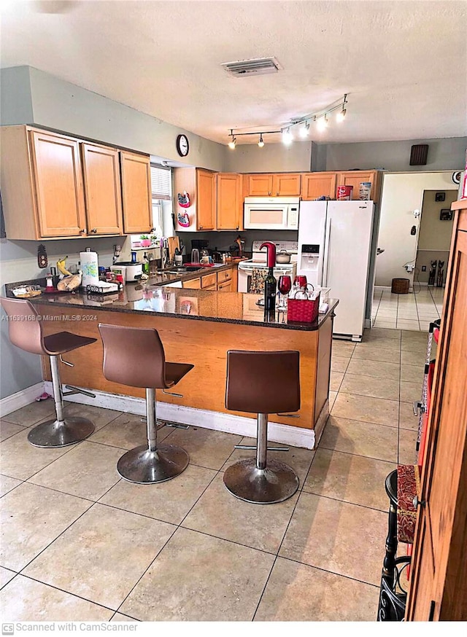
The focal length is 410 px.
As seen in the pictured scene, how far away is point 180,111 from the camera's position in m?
3.97

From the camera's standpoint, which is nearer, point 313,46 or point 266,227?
point 313,46

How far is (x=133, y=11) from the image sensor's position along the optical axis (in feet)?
6.73

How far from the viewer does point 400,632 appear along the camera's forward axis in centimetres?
56

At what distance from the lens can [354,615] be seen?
165 centimetres

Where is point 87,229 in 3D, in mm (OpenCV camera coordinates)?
(-1243, -763, 3490)

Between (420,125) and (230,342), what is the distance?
11.5 ft

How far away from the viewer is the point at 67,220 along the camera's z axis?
3273mm

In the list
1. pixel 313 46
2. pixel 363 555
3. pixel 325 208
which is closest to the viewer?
pixel 363 555

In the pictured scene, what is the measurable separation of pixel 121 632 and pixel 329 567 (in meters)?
1.58

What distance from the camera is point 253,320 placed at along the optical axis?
2555 mm

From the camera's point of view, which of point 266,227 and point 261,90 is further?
point 266,227

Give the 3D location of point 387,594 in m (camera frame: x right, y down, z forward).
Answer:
(0.48, 0.87, 1.28)

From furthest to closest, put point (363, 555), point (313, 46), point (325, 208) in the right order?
point (325, 208) → point (313, 46) → point (363, 555)

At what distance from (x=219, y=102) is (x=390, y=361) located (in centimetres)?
321

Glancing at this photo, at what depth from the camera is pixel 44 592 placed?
69.3 inches

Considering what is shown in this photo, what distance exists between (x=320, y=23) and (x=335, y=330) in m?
3.83

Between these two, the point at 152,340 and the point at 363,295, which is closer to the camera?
the point at 152,340

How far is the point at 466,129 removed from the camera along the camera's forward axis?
4711 mm

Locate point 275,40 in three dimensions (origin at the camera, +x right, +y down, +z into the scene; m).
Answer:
(0.24, -1.62, 2.38)

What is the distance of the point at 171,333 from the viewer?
122 inches

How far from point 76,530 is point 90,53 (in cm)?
282

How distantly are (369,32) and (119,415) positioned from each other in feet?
10.2
